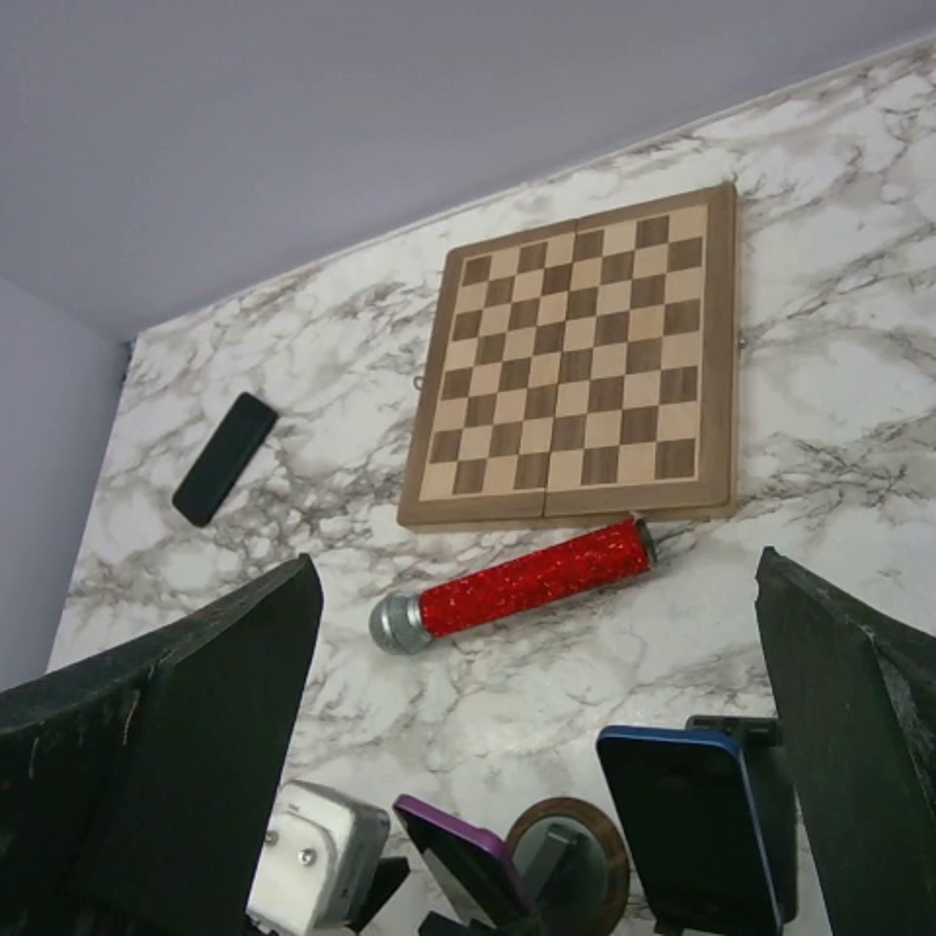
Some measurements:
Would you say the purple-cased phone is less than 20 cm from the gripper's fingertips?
No
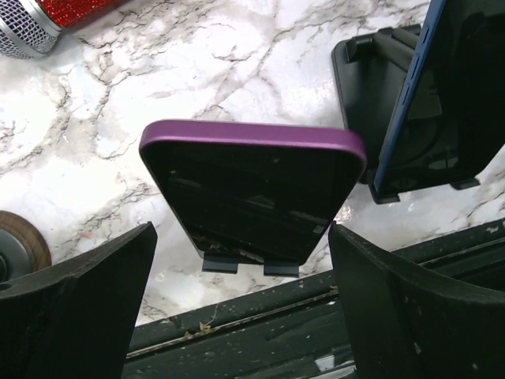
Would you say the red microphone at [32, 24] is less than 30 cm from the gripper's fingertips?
Yes
